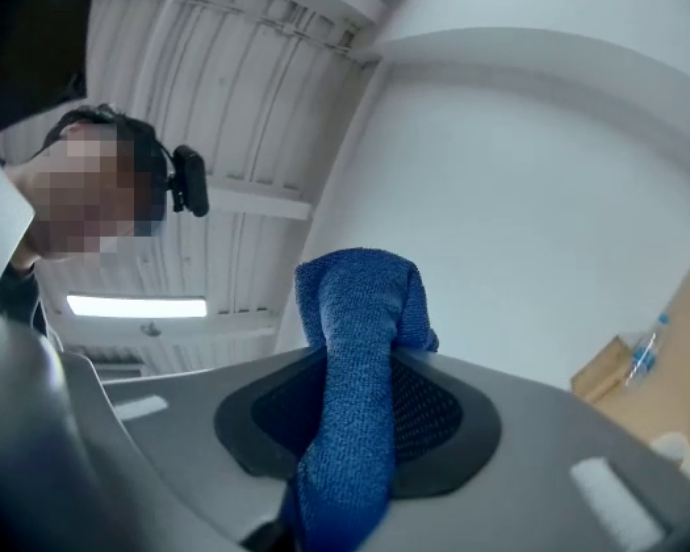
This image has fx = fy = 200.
Query: Work out which of the spot at (497, 247) and the cloth located at (352, 380) is closer to the camera.
[1] the spot at (497, 247)
[2] the cloth located at (352, 380)
Result: 2
Query: Can you measure the spot at (480, 318) to the cloth located at (352, 380)?
[1] 179.1 centimeters
[2] 81.4 centimeters
Result: 2
Query: quick check: the spot at (456, 354) or the spot at (277, 111) closer to cam?
[1] the spot at (456, 354)
[2] the spot at (277, 111)
Result: 1
Query: Work out how far the spot at (396, 260) is from the camera's viewpoint.
[1] 10.8 centimeters
[2] 19.9 centimeters
Result: 1
